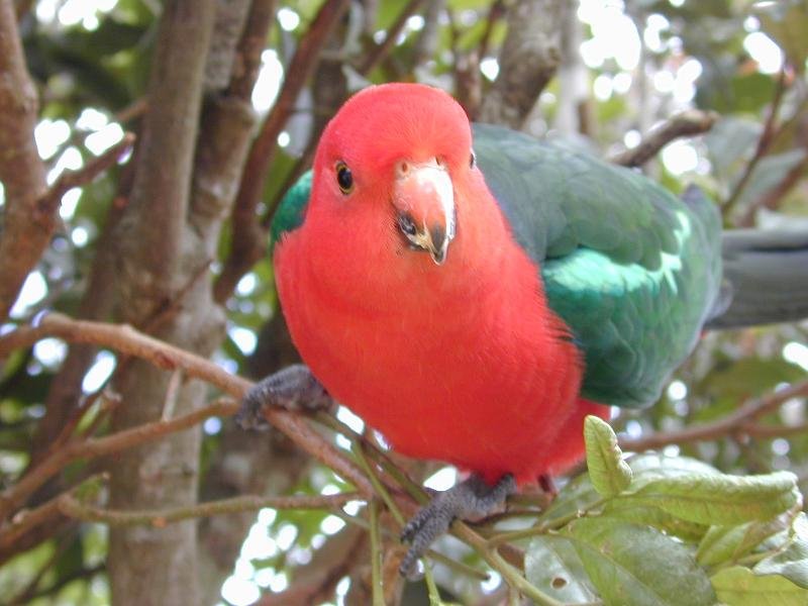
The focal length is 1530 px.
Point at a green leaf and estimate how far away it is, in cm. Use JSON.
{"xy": [719, 496], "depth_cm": 47.4}
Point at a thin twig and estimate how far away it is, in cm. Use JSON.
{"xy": [199, 508], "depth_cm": 57.4}
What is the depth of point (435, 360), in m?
0.62
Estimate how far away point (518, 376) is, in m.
0.65
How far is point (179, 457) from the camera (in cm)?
72.5
